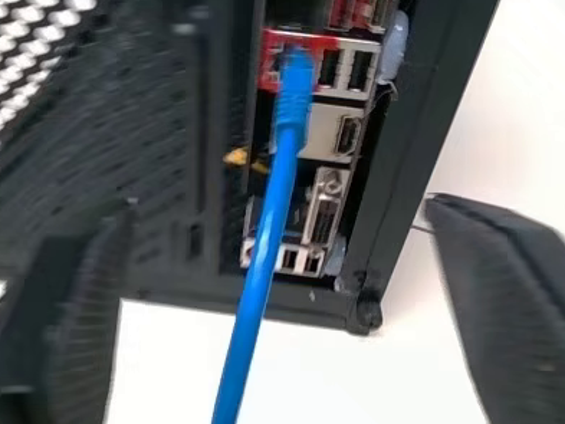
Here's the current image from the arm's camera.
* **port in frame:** yep
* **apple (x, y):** can't see any apple
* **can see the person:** nope
